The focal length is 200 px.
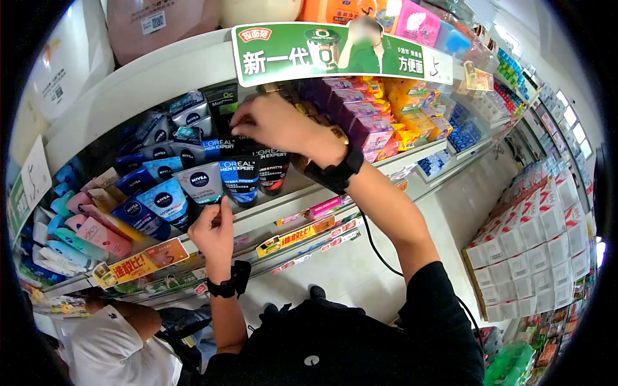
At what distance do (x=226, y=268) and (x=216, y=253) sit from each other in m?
0.04

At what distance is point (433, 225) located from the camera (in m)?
1.56

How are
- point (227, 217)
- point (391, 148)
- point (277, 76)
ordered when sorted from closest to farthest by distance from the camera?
point (277, 76), point (227, 217), point (391, 148)

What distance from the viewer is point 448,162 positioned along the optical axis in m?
1.56

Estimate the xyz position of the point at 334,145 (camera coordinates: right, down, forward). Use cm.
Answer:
(3.1, -5.7, 22.9)

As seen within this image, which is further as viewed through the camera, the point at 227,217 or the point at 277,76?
the point at 227,217

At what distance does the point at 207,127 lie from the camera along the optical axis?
0.32m

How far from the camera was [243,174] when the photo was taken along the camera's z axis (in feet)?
0.99

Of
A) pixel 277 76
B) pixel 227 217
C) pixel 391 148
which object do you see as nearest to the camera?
pixel 277 76

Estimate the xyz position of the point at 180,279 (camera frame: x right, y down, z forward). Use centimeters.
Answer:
(-44.5, 30.3, 53.6)

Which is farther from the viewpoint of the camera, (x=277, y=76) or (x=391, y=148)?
(x=391, y=148)

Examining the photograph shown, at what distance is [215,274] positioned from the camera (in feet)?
0.96

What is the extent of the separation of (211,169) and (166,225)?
6.47 inches

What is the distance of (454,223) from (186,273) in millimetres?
2282

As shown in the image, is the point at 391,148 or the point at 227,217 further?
the point at 391,148

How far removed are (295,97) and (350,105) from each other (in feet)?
0.61

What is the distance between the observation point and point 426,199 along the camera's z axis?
1933 mm

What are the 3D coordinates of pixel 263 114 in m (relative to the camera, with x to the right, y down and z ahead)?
(-0.054, -0.096, 0.223)

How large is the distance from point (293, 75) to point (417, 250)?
26.0 centimetres

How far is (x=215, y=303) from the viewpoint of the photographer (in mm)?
303

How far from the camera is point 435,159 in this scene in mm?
1460

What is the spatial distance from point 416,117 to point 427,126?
1.82 inches

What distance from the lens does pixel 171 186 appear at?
9.54 inches
